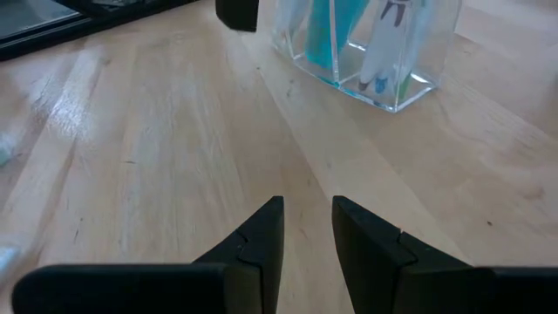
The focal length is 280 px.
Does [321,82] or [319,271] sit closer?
[319,271]

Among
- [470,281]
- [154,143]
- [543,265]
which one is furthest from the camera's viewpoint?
[154,143]

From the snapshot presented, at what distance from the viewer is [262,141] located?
217 mm

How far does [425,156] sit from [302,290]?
112mm

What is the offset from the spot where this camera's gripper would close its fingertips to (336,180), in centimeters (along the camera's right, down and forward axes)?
(2.5, -0.4, 7.0)

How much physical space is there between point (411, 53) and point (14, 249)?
297mm

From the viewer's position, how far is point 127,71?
352 millimetres

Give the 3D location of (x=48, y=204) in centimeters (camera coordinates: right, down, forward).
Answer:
(-17.9, 3.6, 21.5)

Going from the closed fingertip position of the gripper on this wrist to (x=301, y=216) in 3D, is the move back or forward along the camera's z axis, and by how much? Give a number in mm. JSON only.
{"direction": "forward", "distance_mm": 57}

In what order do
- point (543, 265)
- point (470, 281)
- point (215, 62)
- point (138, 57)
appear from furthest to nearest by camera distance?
point (138, 57) → point (215, 62) → point (543, 265) → point (470, 281)

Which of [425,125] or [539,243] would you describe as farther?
[425,125]

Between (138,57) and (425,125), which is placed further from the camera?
(138,57)

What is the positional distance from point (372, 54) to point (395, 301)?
181 millimetres

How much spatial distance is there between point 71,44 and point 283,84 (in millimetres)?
422

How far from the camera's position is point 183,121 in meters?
0.256

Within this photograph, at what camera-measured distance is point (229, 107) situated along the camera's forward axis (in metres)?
0.257

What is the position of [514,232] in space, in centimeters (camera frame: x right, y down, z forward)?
(11.5, 3.6, 13.8)

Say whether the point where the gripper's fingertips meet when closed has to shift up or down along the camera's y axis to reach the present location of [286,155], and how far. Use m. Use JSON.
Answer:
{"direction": "up", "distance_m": 0.020}

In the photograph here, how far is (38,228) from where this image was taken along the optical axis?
20.0cm

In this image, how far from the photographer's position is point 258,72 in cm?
28.8

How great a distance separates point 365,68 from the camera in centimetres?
21.6

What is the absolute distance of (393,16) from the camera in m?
0.169

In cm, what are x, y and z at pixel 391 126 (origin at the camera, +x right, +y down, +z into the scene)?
(8.0, -2.3, 20.3)

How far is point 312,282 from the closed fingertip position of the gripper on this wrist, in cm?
5.4

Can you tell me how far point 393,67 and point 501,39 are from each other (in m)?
0.135

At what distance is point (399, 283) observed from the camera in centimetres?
5.8

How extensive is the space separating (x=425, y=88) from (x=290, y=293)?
0.185 m
